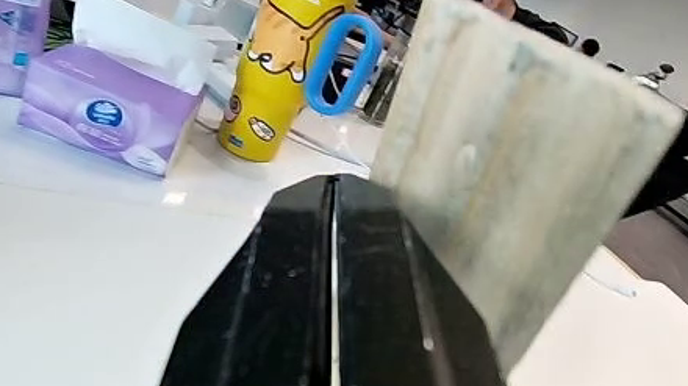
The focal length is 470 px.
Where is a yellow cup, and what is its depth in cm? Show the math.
Position in the image: (307, 19)
Endpoints: (248, 44), (362, 87)
Apparent span = √((362 - 248)² + (87 - 44)²) = 122 px
Physical span ≈ 11.5 cm
Distance from the camera = focal length × physical span / apparent span = 470 × 11.5 / 122 = 44.3 cm
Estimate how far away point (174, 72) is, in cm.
40.0
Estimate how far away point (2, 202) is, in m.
0.299
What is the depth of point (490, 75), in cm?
8.6
